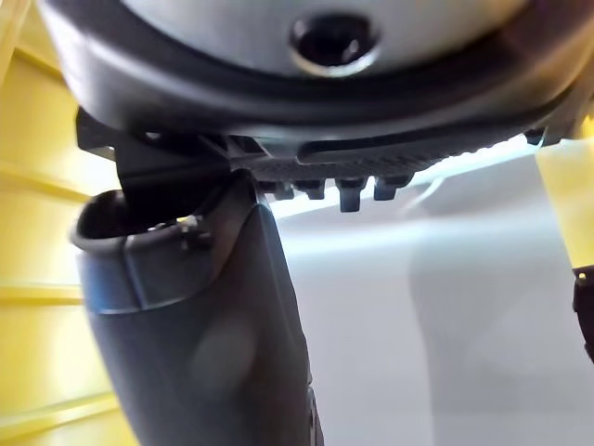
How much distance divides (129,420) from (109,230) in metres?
0.046

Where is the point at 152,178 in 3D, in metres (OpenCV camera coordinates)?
(-0.034, -0.011, 0.064)

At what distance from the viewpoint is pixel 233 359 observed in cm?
6.3

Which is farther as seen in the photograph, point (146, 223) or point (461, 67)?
point (146, 223)

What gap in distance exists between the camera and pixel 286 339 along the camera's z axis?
0.241 ft

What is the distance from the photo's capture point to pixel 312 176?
8.2 cm

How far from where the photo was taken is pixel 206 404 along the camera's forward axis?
64 mm

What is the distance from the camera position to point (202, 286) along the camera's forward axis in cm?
5.7

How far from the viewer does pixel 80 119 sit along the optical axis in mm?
66

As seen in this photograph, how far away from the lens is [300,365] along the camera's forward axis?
0.078m

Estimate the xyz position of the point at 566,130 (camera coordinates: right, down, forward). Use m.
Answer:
(0.069, -0.025, 0.072)

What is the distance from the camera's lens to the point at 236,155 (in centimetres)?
6.9

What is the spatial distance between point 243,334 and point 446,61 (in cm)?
6.5

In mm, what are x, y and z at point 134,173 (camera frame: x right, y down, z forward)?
(-38, -12, 63)

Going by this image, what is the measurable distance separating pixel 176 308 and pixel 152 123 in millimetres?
39

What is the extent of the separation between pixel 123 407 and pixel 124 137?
0.208 ft

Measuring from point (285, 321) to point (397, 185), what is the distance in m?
0.056

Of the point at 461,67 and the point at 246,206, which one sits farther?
the point at 246,206

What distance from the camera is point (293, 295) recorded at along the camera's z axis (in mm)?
83

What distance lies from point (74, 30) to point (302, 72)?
0.037 meters
